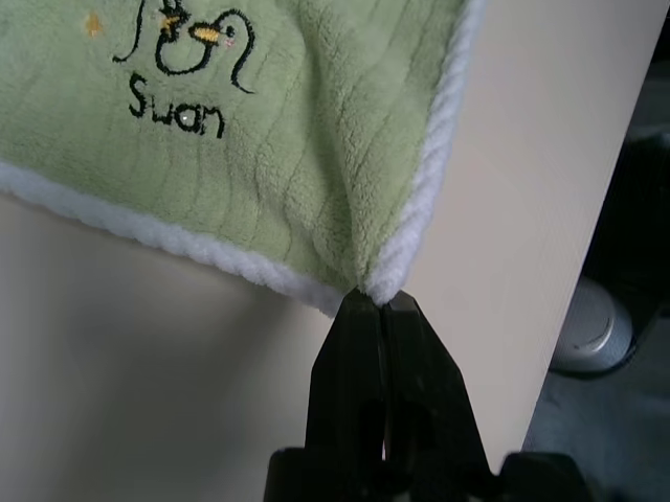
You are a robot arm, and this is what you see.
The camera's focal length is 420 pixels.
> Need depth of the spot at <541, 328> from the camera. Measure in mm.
Roughly 203 millimetres
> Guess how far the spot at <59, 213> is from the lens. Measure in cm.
Roughly 13.0 centimetres
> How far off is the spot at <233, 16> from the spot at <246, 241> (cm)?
Roughly 7.6 centimetres
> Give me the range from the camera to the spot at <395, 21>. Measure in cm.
Roughly 15.0 centimetres
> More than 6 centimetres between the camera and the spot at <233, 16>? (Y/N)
Y
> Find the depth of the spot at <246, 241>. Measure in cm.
Roughly 13.2 centimetres
